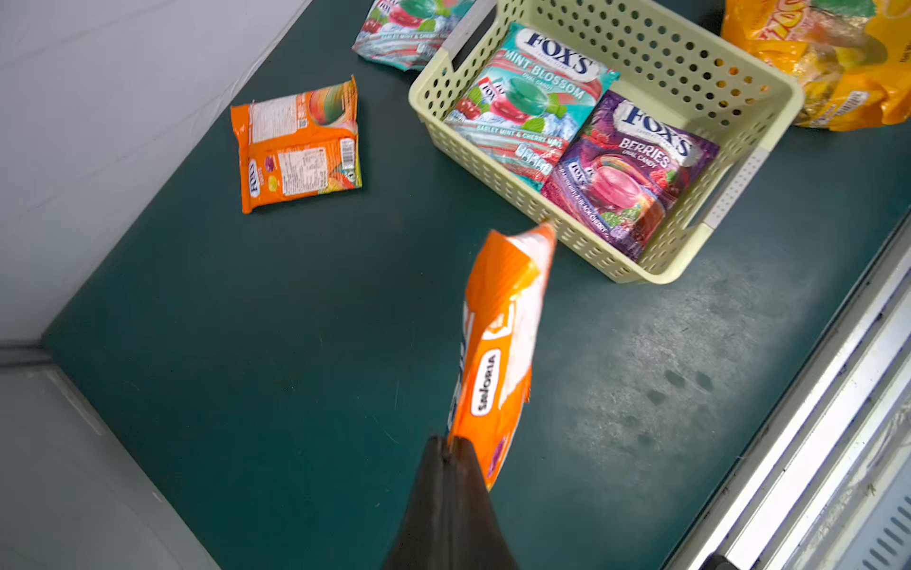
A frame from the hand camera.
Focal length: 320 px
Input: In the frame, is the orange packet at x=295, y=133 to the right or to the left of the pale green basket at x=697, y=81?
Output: left
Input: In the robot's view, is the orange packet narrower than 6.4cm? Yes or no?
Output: no
